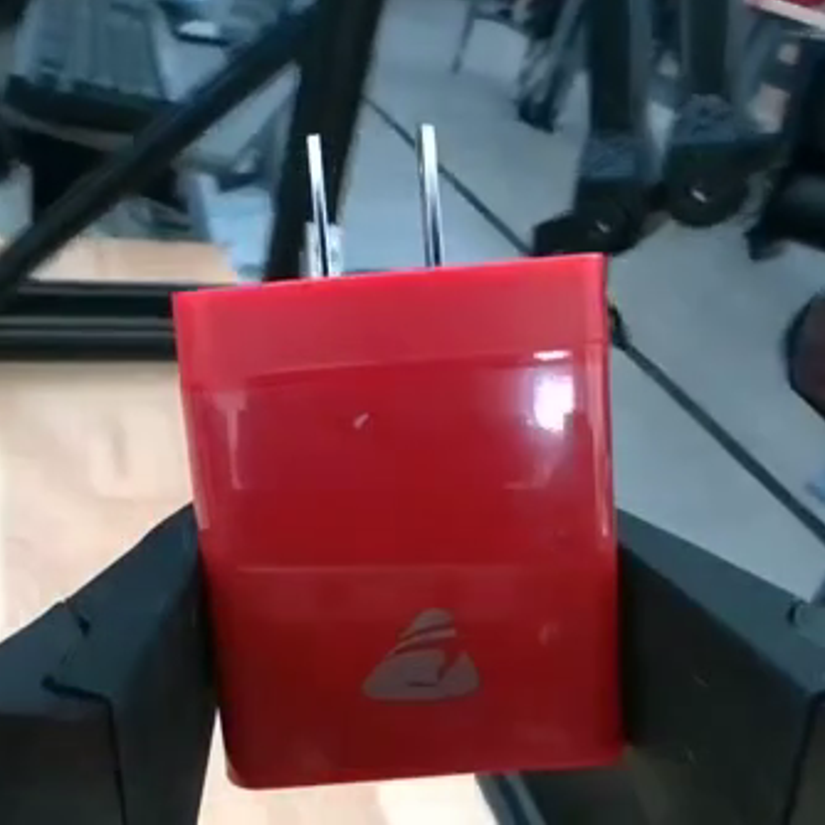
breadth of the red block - 1.7 in
